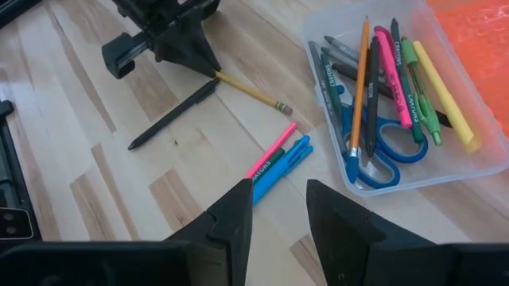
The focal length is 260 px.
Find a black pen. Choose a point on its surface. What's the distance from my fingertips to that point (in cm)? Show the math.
Where the fingertips would meet: pixel (280, 188), depth ≈ 10.9 cm
Black pen: pixel (207, 90), depth ≈ 33.4 cm
Ahead = object depth - fingertip depth = 33.4 - 10.9 = 22.5 cm
Right of the fingertips ≈ -7.2 cm
Down from the fingertips ≈ -8.9 cm
Distance = √(ahead² + right² + down²) = √(22.5² + (-7.2)² + (-8.9)²) = 25.2 cm
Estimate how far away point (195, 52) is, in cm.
33.1
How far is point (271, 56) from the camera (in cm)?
33.8
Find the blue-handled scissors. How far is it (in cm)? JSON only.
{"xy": [386, 154], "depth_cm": 25.3}
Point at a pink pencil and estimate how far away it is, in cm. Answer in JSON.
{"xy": [290, 129], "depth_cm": 28.9}
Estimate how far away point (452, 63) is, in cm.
24.2
